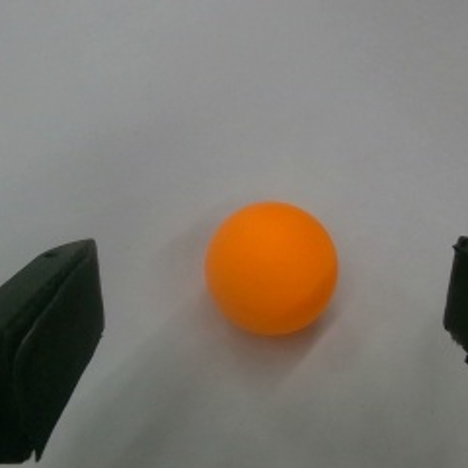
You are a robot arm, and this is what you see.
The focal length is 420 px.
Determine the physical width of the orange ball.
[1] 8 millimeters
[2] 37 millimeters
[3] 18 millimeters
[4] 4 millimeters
[2]
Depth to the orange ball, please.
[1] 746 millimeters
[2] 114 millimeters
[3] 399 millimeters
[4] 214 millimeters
[2]
